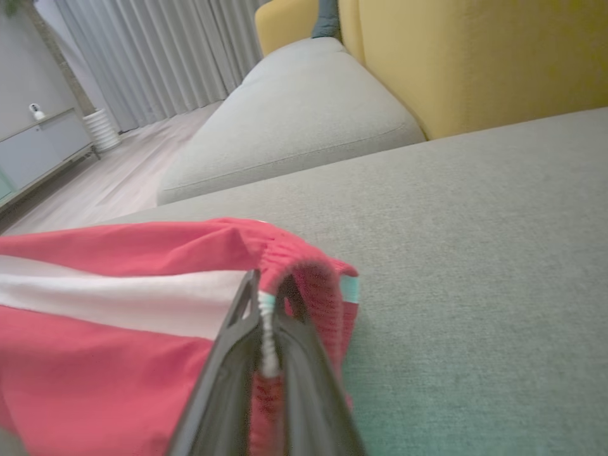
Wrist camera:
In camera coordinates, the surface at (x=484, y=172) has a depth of 11.7 in.
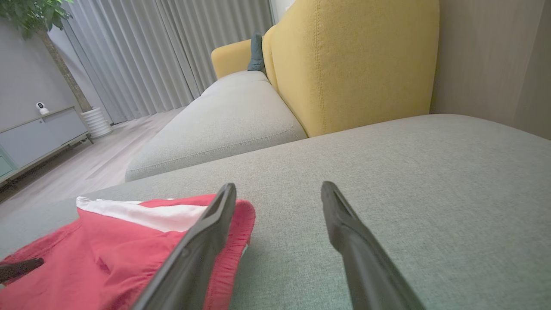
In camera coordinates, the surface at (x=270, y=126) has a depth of 24.6 in.
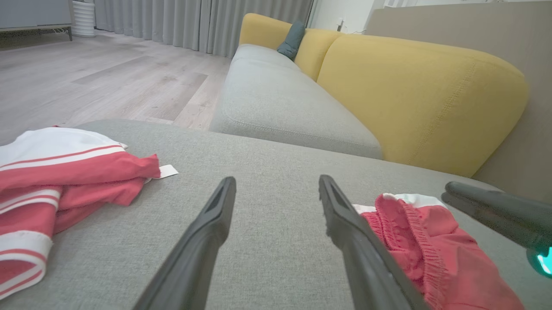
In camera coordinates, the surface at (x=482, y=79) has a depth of 21.0 in.
